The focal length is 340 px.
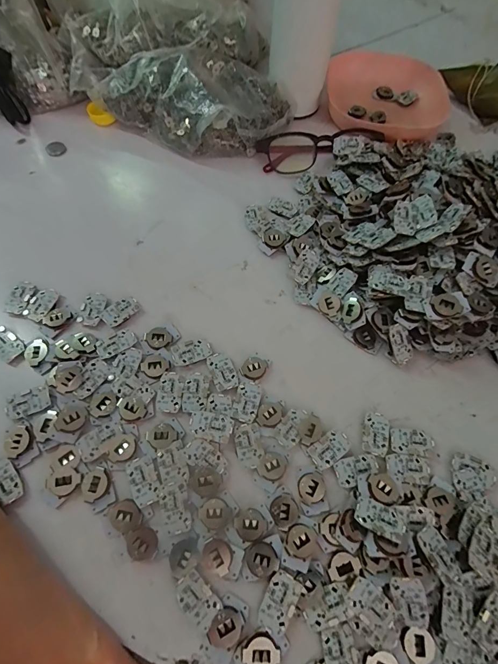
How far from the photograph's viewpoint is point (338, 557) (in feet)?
0.684

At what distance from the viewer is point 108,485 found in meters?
0.221

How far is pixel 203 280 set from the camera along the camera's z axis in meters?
0.298

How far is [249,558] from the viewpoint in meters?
0.204

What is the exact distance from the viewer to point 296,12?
12.55 inches

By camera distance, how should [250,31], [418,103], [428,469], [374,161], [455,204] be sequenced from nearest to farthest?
[428,469] < [455,204] < [374,161] < [250,31] < [418,103]

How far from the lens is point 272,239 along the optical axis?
30.7cm

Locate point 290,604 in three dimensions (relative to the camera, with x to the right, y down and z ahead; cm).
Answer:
(2.4, 15.7, 19.5)

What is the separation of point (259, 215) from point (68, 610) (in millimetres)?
316

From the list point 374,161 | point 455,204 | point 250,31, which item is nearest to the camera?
point 455,204

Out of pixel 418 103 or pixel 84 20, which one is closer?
pixel 84 20

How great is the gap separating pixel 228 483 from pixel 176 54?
0.400 m

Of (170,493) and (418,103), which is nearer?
(170,493)

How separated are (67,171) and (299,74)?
265 millimetres

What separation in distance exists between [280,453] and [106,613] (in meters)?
0.136

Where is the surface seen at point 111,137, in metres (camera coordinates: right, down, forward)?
(-0.151, -0.213, 0.372)

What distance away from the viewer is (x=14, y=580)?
0.177 meters

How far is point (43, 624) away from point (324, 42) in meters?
0.507

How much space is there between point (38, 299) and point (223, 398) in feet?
0.562

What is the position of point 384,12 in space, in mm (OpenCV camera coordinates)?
(210, -497, 527)

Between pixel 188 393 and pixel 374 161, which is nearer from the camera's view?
pixel 188 393

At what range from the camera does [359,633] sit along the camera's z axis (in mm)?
192

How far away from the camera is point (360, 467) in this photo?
23.0cm
